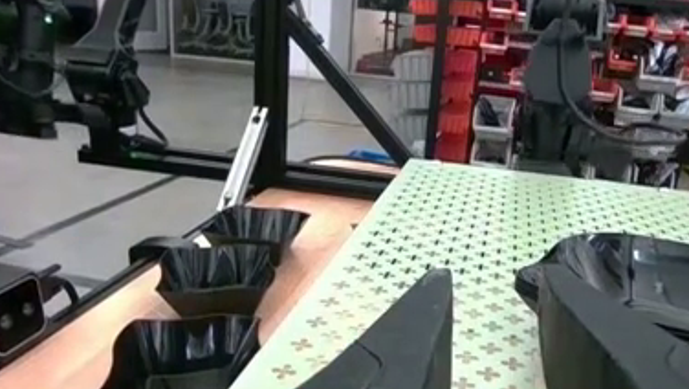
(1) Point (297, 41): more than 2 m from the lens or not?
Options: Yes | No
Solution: No
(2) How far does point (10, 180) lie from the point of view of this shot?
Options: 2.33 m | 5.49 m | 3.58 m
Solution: 3.58 m
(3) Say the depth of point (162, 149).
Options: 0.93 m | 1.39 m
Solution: 0.93 m
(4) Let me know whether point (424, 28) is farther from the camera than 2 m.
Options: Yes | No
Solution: Yes
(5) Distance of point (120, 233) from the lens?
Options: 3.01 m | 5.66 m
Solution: 3.01 m
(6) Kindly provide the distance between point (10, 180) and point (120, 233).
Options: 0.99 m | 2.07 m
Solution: 0.99 m
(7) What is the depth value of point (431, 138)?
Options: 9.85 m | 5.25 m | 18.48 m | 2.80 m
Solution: 2.80 m
